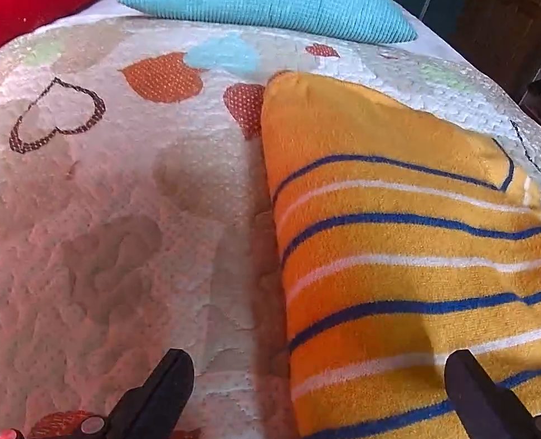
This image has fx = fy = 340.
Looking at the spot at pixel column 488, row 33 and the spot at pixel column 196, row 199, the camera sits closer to the spot at pixel column 196, row 199.
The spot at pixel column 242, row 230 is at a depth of 205 mm.
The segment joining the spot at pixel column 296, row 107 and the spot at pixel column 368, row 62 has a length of 237 mm.
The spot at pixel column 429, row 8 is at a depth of 2440 mm.
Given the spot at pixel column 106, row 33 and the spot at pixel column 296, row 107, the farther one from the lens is the spot at pixel column 106, row 33.
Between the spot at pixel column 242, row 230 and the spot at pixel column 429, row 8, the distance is 3282 mm.
